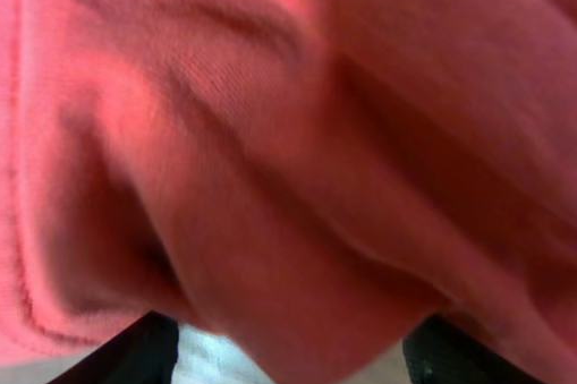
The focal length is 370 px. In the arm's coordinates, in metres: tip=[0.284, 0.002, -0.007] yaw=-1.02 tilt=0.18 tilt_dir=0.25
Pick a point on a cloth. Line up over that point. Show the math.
Cloth: pixel (367, 150)
Going straight down, the gripper lands at: (287, 325)
Gap right in the picture ≈ 0.018 m
Gap up in the picture ≈ 0.045 m
Picture right, in the arm's axes = (cos(yaw), sin(yaw)) = (cos(-1.02), sin(-1.02)) = (0.523, -0.852)
Picture up, in the arm's axes = (-sin(yaw), cos(yaw)) = (0.852, 0.523)
Move = gap right * picture right + gap up * picture up = 0.018 * (0.523, -0.852) + 0.045 * (0.852, 0.523) = (0.048, 0.008) m
Target = tip + move = (0.284, 0.002) + (0.048, 0.008) = (0.332, 0.010) m
Length of the move = sqrt(0.048^2 + 0.008^2) = 0.049 m
Lined up before the move (within 0.02 m)? 0.049 >= 0.02, so no
